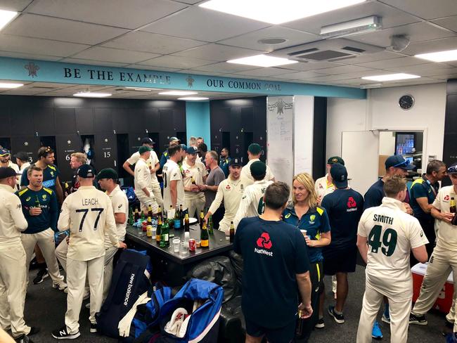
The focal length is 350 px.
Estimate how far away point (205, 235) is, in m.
3.42
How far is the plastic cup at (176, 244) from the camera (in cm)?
335.0
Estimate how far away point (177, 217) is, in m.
3.98
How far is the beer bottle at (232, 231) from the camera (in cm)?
360.0
